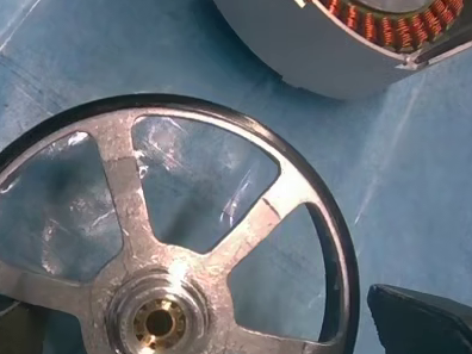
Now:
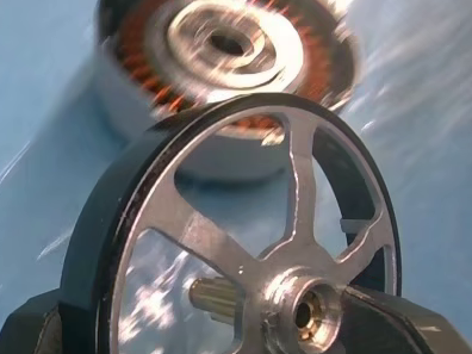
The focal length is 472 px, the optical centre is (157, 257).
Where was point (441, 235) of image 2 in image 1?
[464, 217]
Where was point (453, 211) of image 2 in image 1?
out of view
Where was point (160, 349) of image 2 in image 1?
hidden
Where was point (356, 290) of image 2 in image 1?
on the gripper
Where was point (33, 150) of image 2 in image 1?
out of view
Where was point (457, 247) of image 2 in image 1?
out of view
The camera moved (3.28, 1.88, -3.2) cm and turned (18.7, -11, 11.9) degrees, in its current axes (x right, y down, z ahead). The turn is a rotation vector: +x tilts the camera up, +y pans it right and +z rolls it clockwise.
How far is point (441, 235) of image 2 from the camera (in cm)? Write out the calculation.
Match in image 1: (464, 217)
Lens distortion: too large to triangulate
Depth by eye ≈ 17.4 cm
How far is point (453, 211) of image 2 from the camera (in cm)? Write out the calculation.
Match in image 1: out of view, so can't triangulate
Depth by eye ≈ 18.0 cm
